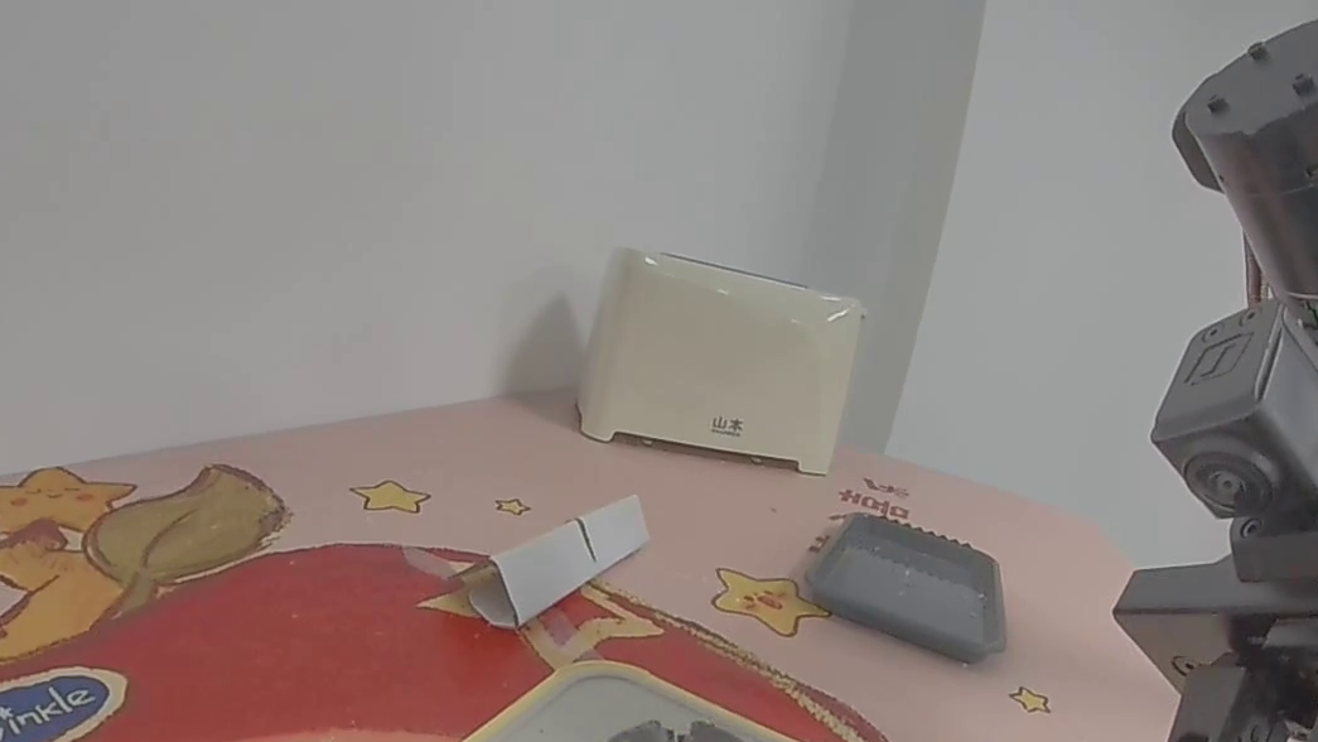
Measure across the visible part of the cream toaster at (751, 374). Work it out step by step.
Real size ≈ 22.9 cm
Edges: (589, 337), (848, 396)
Apparent size = sqrt((848 - 589)^2 + (396 - 337)^2) = 266 px
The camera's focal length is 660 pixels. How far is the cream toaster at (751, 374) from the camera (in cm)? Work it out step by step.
Depth = focal length * real size / apparent size = 660 * 22.9 / 266 = 56.8 cm
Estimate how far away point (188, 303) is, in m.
0.305
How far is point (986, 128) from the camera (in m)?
1.194
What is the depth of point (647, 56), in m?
0.655
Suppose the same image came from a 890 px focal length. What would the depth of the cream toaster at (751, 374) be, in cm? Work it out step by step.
Depth = focal length * real size / apparent size = 890 * 22.9 / 266 = 76.6 cm
